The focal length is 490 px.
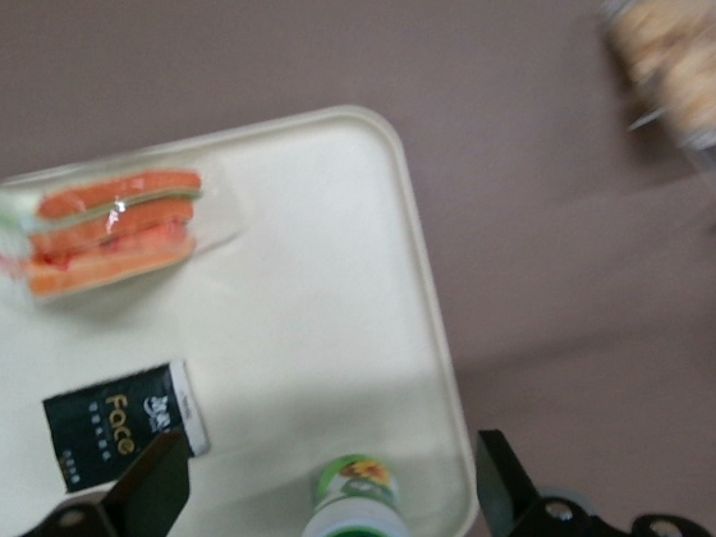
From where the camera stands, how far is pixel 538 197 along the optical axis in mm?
303

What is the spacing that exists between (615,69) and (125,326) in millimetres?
342

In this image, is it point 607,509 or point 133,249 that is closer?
point 133,249

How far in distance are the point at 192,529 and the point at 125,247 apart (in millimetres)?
176

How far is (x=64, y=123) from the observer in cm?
30.4

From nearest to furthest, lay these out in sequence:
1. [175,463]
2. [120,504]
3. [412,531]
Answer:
1. [120,504]
2. [175,463]
3. [412,531]

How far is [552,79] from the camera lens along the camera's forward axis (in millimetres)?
305

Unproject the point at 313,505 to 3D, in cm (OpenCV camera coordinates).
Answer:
(-2.7, 14.3, 29.6)

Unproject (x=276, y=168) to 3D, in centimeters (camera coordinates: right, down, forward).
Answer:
(-5.0, -6.1, 30.2)

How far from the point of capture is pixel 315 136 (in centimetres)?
30.2

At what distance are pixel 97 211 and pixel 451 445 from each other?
0.231 metres

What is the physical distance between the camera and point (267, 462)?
0.297m

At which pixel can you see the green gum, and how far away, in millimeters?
[353, 528], 214 millimeters

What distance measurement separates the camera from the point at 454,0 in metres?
0.306

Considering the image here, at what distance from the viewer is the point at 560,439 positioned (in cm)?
30.0

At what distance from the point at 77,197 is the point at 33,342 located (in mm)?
133

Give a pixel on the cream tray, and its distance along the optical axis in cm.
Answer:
[319,279], 30.0 cm

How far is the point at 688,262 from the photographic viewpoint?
302 mm

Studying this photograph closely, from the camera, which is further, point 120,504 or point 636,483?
point 636,483
